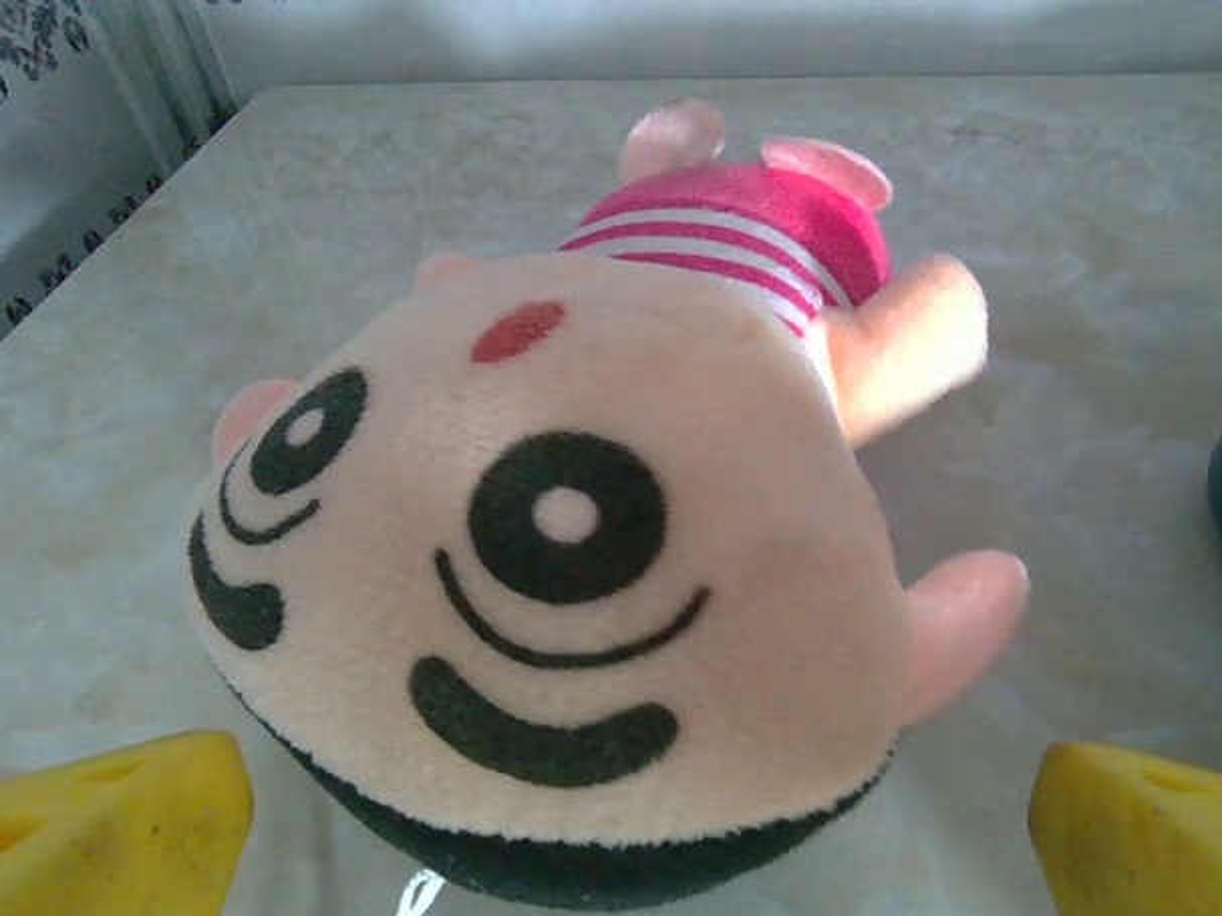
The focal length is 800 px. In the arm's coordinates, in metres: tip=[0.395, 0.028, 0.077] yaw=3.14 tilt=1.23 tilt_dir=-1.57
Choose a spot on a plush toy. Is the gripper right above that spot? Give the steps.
Plush toy: pixel (564, 544)
Spot straight below the gripper: (637, 778)
Offset right in the image ≈ -0.008 m
Offset up in the image ≈ 0.019 m
Image right, in the arm's axes = (cos(yaw), sin(yaw)) = (cos(3.14), sin(3.14)) = (-1.000, 0.002)
Image up, in the arm's axes = (-sin(yaw), cos(yaw)) = (-0.002, -1.000)
Move = offset right × image right + offset up × image up = -0.008 × (-1.000, 0.002) + 0.019 × (-0.002, -1.000) = (0.008, -0.019) m
New position = tip + move = (0.395, 0.028) + (0.008, -0.019) = (0.403, 0.009) m
Distance to move = √(0.008² + (-0.019)²) = 0.021 m
Lined up (within 0.02 m)? 0.021 ≥ 0.02, so no
